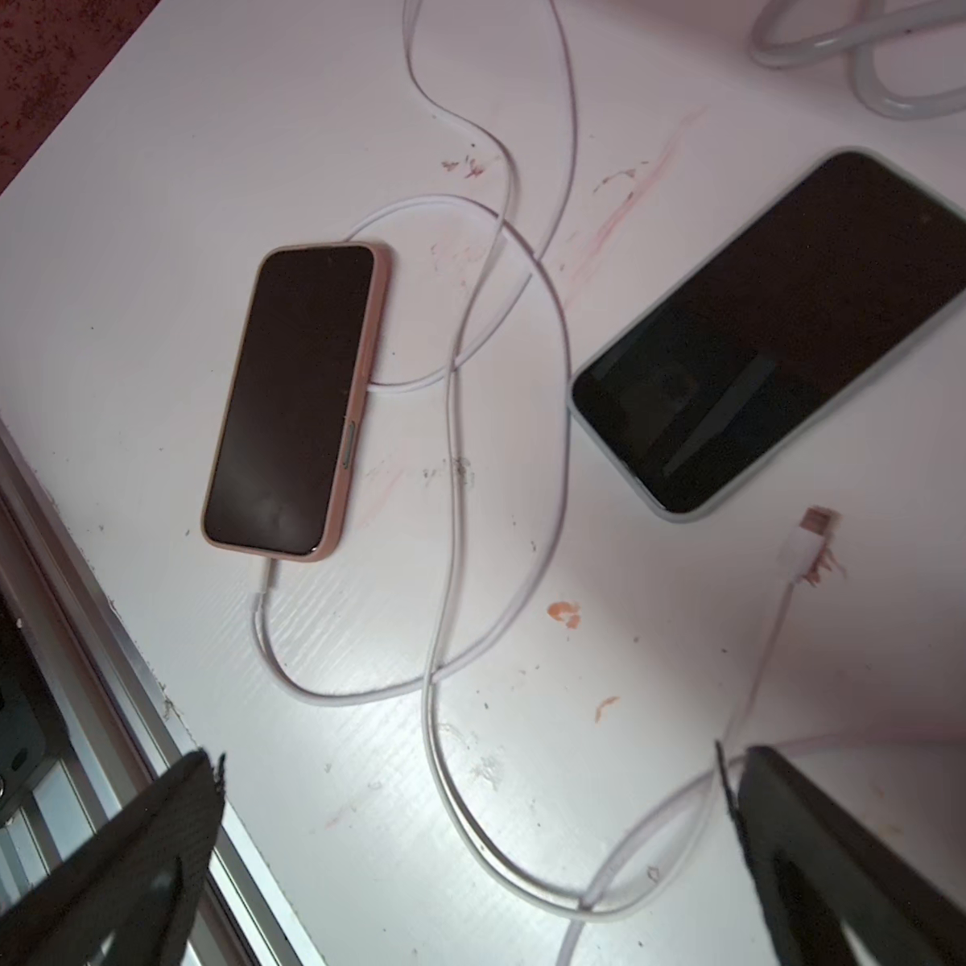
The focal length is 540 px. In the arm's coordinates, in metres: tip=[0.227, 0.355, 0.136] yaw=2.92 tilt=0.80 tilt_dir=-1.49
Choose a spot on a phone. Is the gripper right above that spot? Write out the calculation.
Phone: at (814, 296)
Spot straight below the gripper: (566, 709)
Offset right in the image: about 0.101 m
Offset up in the image: about 0.142 m
Image right, in the arm's axes = (cos(yaw), sin(yaw)) = (cos(2.92), sin(2.92)) = (-0.976, 0.220)
Image up, in the arm's axes = (-sin(yaw), cos(yaw)) = (-0.220, -0.976)
Move = offset right * image right + offset up * image up = 0.101 * (-0.976, 0.220) + 0.142 * (-0.220, -0.976) = (-0.130, -0.116) m
Target = tip + move = (0.227, 0.355) + (-0.130, -0.116) = (0.097, 0.239) m
Length of the move = sqrt((-0.130)^2 + (-0.116)^2) = 0.174 m
Lined up (within 0.02 m)? 0.174 >= 0.02, so no
